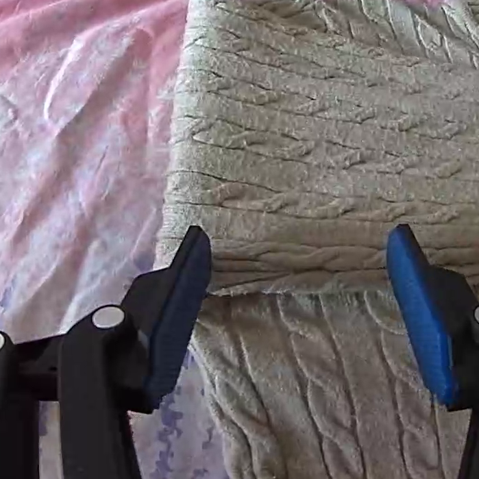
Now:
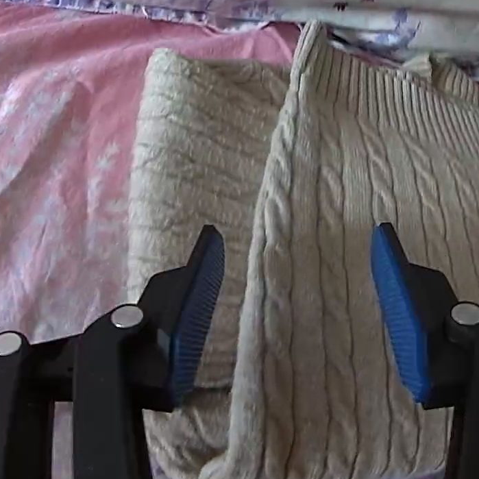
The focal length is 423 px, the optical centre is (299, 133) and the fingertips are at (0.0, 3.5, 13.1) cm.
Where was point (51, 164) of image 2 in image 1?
[113, 99]
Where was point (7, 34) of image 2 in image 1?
out of view
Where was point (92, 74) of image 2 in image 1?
[152, 21]
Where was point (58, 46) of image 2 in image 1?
[119, 2]
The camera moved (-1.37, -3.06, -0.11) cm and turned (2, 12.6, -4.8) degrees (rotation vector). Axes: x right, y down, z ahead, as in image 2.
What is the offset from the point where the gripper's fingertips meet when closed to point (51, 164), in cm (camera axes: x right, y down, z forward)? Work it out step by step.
In image 1: (113, 99)
Lens distortion: too large to triangulate
Estimated depth ≈ 15.3 cm
Right of the camera ≈ -10.3 cm
Down from the camera ≈ 1.3 cm
From the fingertips = (right, down, depth) − fingertips = (-10.3, 1.3, 15.3) − (0.0, 3.5, 13.1) = (-10.3, -2.2, 2.2) cm
If I closed now, would that point be between the fingertips? no
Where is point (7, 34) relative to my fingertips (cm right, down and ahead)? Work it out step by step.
In image 1: out of view, so can't triangulate
Estimated depth ≈ 17.6 cm
Right of the camera ≈ -15.1 cm
Down from the camera ≈ -5.1 cm
From the fingertips = (right, down, depth) − fingertips = (-15.1, -5.1, 17.6) − (0.0, 3.5, 13.1) = (-15.1, -8.6, 4.5) cm
If I closed now, would that point be between the fingertips? no
